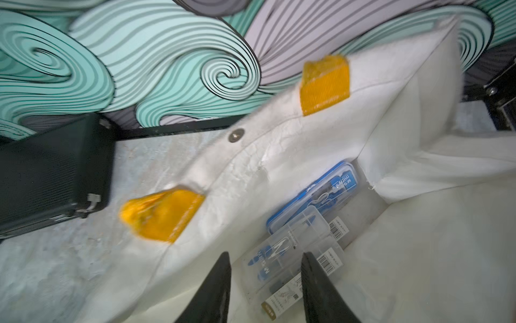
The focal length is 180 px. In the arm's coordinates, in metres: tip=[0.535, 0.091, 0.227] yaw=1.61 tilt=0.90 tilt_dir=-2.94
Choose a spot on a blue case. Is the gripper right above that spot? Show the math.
Blue case: at (329, 189)
Where the gripper would land: (285, 253)
Gap right in the picture ≈ 0.068 m
Gap up in the picture ≈ 0.078 m
Picture right, in the arm's axes = (cos(yaw), sin(yaw)) = (cos(1.61), sin(1.61)) = (-0.039, 0.999)
Picture up, in the arm's axes = (-sin(yaw), cos(yaw)) = (-0.999, -0.039)
Move = gap right × picture right + gap up × picture up = 0.068 × (-0.039, 0.999) + 0.078 × (-0.999, -0.039) = (-0.081, 0.065) m
Target = tip + move = (0.535, 0.091) + (-0.081, 0.065) = (0.454, 0.156) m
Distance to move = √((-0.081)² + 0.065²) = 0.104 m
Lined up (within 0.02 m)? 0.104 ≥ 0.02, so no
